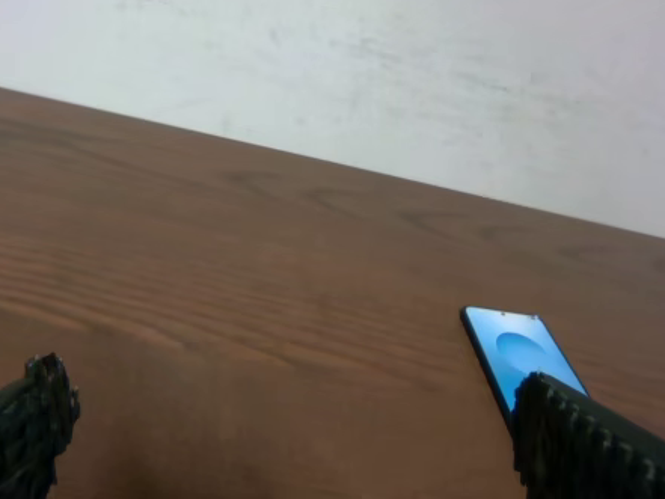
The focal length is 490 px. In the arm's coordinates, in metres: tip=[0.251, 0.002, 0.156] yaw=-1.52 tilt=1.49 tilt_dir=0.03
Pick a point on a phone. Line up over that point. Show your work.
Phone: pixel (516, 347)
Spot straight below the gripper: below the image
Error right in the image ≈ 0.219 m
Error up in the image ≈ 0.215 m
Image right, in the arm's axes = (cos(yaw), sin(yaw)) = (cos(-1.52), sin(-1.52)) = (0.051, -0.999)
Image up, in the arm's axes = (-sin(yaw), cos(yaw)) = (0.999, 0.051)
Move = error right × image right + error up × image up = 0.219 × (0.051, -0.999) + 0.215 × (0.999, 0.051) = (0.226, -0.208) m
Target = tip + move = (0.251, 0.002) + (0.226, -0.208) = (0.477, -0.206) m
Distance to move = √(0.226² + (-0.208)²) = 0.307 m
Already lined up (within 0.02 m)? 0.307 ≥ 0.02, so no
